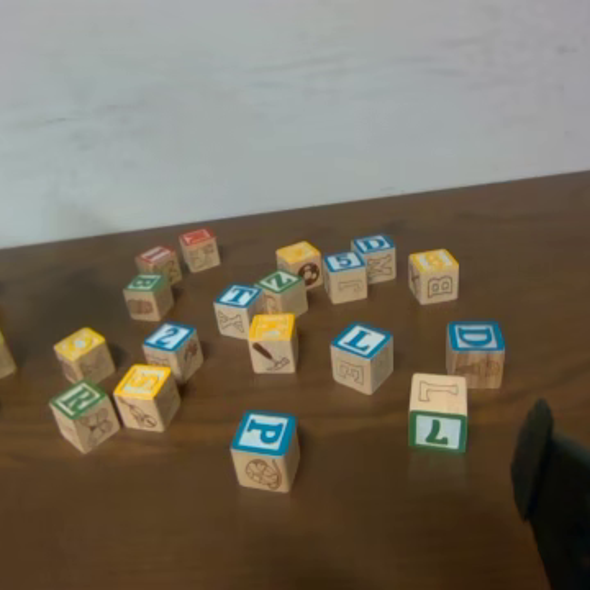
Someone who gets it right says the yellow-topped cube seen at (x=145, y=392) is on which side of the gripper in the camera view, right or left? left
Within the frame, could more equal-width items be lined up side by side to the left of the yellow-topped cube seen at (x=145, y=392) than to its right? no
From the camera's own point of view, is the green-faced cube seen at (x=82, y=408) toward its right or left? left
